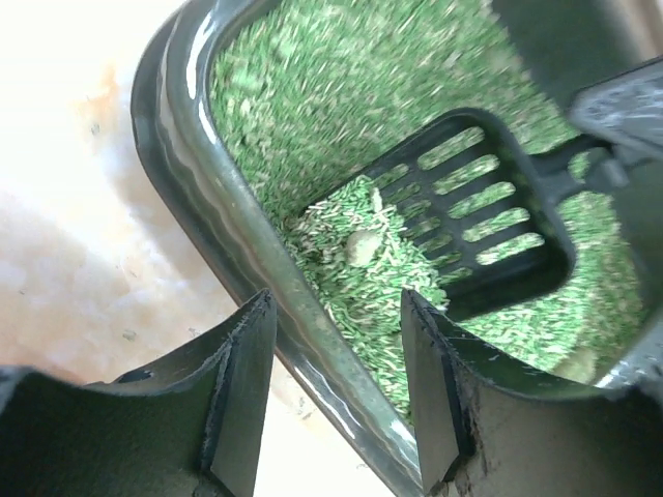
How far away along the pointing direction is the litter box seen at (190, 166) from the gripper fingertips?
about 47 millimetres

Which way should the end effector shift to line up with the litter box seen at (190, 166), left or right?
left

